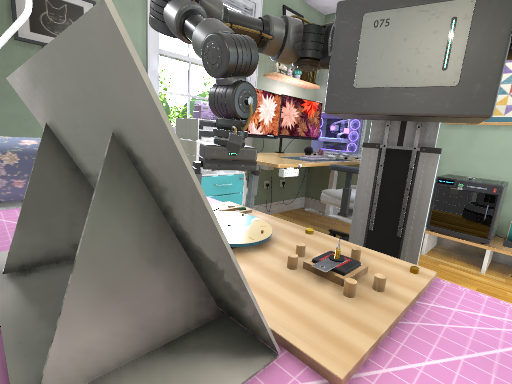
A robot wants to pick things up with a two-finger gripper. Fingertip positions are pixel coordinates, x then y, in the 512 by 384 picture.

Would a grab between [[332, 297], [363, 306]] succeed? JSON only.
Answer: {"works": false, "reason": "misses"}

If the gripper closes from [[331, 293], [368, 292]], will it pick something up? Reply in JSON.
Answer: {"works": true}

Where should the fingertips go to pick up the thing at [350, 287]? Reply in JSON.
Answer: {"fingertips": [[335, 288], [364, 296]]}

